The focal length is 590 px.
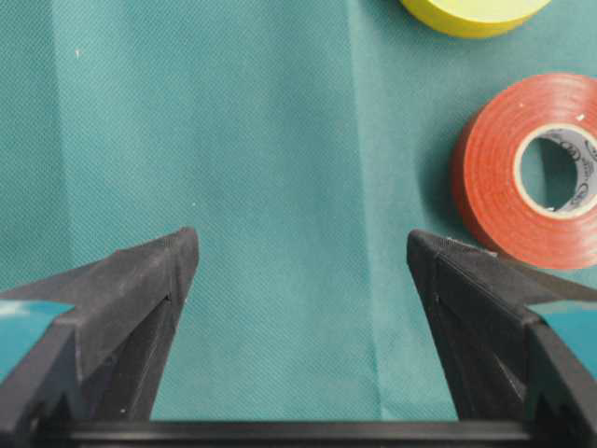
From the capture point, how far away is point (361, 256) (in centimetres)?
23.8

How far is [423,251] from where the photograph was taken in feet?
0.490

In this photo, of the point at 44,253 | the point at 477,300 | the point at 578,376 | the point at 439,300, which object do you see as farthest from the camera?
the point at 44,253

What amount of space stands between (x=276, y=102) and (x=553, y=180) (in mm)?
118

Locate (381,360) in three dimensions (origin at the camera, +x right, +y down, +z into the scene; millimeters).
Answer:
(37, 56, 237)

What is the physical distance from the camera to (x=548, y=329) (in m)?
0.092

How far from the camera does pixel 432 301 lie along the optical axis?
5.76 inches

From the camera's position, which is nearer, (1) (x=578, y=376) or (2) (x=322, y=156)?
(1) (x=578, y=376)

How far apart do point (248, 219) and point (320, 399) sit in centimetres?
7.7

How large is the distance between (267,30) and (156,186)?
77 mm

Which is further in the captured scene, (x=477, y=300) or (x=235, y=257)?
(x=235, y=257)

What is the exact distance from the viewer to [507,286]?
0.369ft

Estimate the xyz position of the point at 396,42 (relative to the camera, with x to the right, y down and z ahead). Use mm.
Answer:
(44, -73, 243)

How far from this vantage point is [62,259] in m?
0.231

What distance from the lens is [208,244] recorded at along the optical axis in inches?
9.26

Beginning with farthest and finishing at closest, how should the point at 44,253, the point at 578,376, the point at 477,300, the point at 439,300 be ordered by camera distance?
1. the point at 44,253
2. the point at 439,300
3. the point at 477,300
4. the point at 578,376

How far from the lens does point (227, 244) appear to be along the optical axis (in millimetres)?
236

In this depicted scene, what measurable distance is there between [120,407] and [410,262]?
84 mm

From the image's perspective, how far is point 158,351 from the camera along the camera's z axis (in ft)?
0.449

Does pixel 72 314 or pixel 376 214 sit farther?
pixel 376 214

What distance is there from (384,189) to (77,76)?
0.130 metres

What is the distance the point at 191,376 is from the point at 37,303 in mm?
139

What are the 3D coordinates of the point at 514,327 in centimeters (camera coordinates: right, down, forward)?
(3.8, 1.8, 10.0)
